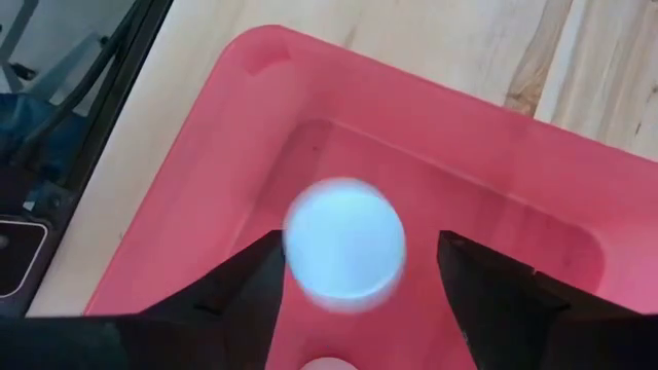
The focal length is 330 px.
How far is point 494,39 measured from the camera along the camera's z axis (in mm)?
177

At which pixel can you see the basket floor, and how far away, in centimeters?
(319, 159), 18.0 centimeters

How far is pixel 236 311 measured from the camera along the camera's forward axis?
6.4cm

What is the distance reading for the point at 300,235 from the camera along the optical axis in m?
0.100

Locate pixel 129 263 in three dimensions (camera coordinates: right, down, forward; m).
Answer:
(-0.078, 0.030, 0.125)

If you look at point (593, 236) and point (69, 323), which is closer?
point (69, 323)

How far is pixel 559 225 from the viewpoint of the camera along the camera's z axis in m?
0.156

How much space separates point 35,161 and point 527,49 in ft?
0.895

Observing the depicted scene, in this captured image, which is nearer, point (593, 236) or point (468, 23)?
point (593, 236)

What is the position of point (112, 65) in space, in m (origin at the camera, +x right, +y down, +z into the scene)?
(-0.143, -0.077, 0.212)

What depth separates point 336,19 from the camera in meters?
0.194

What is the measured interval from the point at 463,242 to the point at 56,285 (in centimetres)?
22.9

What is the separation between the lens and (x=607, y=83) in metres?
0.164

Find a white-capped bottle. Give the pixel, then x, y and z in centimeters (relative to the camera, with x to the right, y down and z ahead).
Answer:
(343,245), at (0.3, 1.8, 9.8)

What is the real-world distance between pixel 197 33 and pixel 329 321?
0.188m

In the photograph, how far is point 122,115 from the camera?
20.7 cm

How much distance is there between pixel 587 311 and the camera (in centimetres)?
5.9

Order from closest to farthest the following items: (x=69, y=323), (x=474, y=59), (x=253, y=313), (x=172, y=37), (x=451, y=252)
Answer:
(x=69, y=323)
(x=253, y=313)
(x=451, y=252)
(x=474, y=59)
(x=172, y=37)

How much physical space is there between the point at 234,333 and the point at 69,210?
0.647 feet
